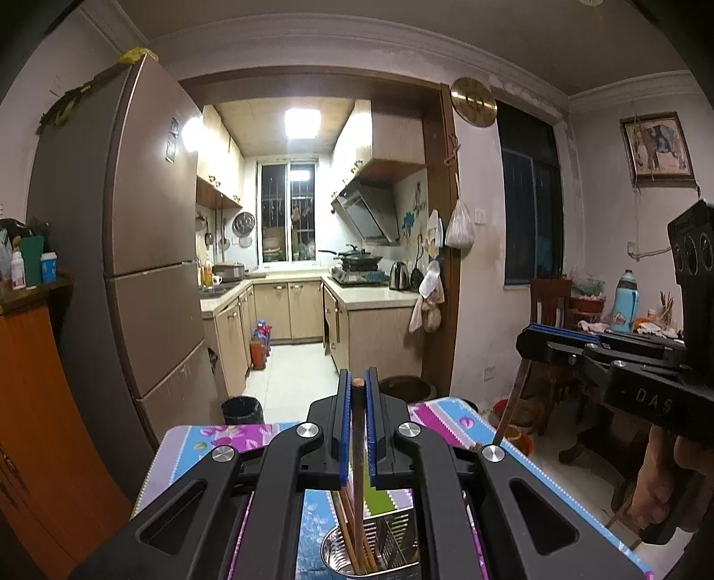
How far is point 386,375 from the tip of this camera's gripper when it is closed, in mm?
1742

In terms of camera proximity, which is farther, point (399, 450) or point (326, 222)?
point (326, 222)

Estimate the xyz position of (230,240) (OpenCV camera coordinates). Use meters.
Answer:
(-1.546, -0.786, 3.087)

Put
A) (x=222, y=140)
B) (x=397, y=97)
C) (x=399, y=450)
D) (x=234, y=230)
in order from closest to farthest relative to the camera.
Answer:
(x=399, y=450) < (x=397, y=97) < (x=222, y=140) < (x=234, y=230)

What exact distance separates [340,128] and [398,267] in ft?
5.251

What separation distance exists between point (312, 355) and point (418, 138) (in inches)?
89.09

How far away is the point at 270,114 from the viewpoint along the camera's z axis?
1919 mm

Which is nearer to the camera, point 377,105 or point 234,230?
point 377,105

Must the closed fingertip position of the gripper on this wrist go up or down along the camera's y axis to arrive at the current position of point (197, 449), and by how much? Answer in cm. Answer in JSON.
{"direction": "down", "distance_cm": 28.4}

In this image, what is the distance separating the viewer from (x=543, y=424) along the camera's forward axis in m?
1.323

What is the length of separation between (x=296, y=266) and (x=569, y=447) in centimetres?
338.6

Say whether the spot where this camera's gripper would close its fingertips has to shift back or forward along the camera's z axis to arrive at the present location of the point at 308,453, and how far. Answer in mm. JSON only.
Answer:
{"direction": "back", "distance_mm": 57}

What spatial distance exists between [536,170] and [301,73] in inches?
67.74

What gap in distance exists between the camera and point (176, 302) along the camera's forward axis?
84.1 cm

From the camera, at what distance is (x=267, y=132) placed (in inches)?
90.69

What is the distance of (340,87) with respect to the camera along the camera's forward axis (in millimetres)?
1198

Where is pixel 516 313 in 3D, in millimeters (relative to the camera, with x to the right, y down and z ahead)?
(1076, 66, 1614)

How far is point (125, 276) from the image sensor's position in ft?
1.790

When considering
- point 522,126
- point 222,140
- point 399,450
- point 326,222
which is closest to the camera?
point 399,450

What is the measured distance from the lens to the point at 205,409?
3.266ft

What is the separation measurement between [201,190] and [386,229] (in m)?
1.574

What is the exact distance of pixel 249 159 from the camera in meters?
2.961

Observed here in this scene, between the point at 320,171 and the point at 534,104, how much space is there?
2.651 meters

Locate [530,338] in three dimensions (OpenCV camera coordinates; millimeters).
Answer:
(102, 20, 137)

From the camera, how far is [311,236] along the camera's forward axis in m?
3.466

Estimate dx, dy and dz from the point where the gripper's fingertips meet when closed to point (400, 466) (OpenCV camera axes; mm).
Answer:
(13, 12, -62)

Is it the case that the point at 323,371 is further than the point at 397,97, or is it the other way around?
the point at 323,371
